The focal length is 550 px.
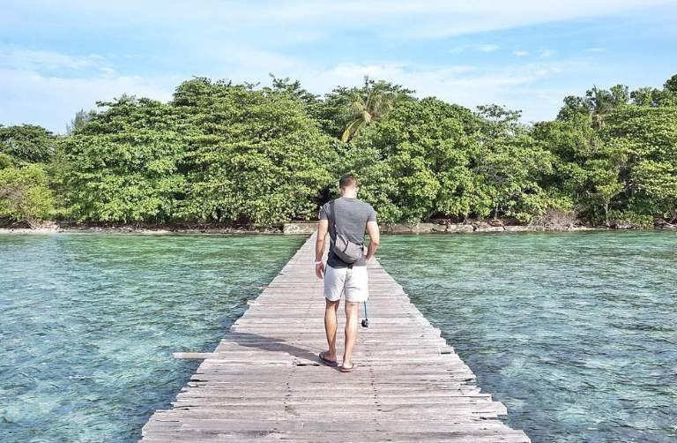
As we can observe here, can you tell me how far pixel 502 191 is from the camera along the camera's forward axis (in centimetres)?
3591

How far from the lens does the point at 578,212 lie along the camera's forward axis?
3800 centimetres

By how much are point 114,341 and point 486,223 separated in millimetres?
31173

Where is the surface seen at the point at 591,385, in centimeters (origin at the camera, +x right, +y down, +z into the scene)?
(312, 201, 678)

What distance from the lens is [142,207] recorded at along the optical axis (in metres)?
35.2

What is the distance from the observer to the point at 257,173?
112 ft

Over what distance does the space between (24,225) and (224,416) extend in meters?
41.3

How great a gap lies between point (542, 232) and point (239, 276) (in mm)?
24955

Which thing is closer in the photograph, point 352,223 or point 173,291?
point 352,223

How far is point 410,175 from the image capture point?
115 ft

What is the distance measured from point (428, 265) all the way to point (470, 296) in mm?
5577

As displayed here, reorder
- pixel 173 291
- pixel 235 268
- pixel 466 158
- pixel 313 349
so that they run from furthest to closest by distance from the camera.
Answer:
pixel 466 158 > pixel 235 268 > pixel 173 291 > pixel 313 349

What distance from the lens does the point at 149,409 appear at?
610 centimetres

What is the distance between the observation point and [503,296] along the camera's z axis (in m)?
12.8

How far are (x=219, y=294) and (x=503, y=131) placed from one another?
29296 mm

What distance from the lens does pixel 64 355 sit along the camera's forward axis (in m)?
8.25

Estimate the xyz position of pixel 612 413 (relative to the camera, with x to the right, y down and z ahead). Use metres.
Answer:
(2.95, 2.07, 5.93)

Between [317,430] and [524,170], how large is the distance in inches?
1339

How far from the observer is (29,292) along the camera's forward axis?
13.8 meters

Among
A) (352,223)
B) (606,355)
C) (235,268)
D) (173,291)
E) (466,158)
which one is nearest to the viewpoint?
(352,223)

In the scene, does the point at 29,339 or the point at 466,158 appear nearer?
the point at 29,339

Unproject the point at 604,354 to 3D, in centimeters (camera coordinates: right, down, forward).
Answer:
(391, 195, 809)

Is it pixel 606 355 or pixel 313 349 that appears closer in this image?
pixel 313 349
